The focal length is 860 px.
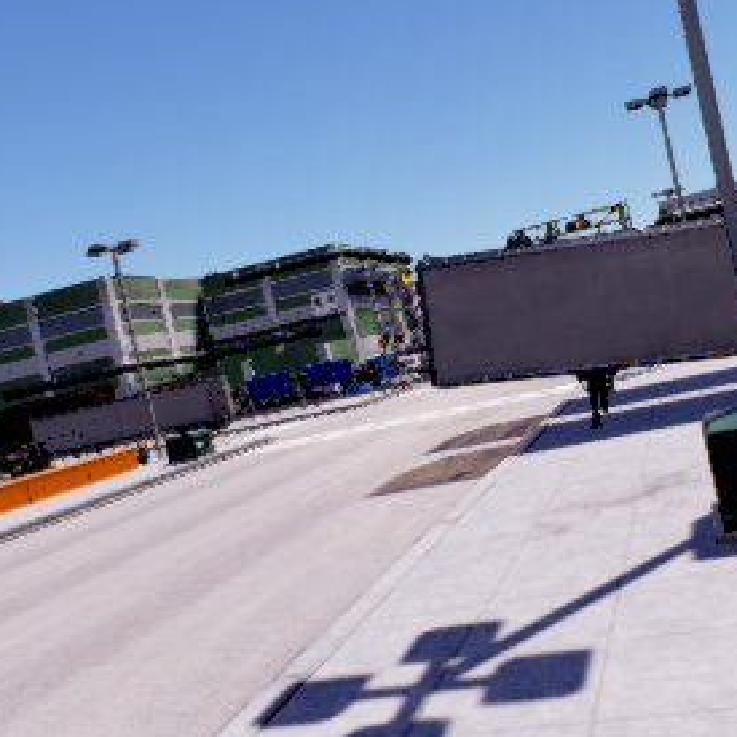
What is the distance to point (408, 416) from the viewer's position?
36.3 metres

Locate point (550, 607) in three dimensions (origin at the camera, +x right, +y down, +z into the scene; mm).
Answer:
(1645, 2103, 7453)

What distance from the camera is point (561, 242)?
17.7 m

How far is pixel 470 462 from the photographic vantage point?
19.1 metres

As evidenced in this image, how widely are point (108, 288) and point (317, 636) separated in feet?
249

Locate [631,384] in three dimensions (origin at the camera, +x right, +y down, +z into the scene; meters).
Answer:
(8.07, 0.49, 25.27)

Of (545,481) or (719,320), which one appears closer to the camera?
(545,481)

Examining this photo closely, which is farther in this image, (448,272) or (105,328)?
(105,328)

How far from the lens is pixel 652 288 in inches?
674

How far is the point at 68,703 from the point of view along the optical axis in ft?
29.9

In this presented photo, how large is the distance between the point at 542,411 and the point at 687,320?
9511mm

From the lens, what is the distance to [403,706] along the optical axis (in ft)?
20.3

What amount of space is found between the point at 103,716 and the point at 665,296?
42.9 feet

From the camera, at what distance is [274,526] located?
16.8 metres

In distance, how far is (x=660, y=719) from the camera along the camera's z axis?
499 cm

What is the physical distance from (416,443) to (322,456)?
3849 mm

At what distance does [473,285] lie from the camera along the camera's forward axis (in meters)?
18.4

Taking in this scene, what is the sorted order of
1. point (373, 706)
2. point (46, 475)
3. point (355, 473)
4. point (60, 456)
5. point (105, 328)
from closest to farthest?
point (373, 706)
point (355, 473)
point (46, 475)
point (60, 456)
point (105, 328)

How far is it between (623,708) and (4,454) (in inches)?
3220

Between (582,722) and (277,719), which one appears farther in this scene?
(277,719)

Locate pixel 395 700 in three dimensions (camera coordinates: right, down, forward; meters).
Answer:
(0.23, 2.43, 6.31)

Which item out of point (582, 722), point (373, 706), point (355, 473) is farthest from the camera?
point (355, 473)

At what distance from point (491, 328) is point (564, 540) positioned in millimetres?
9278
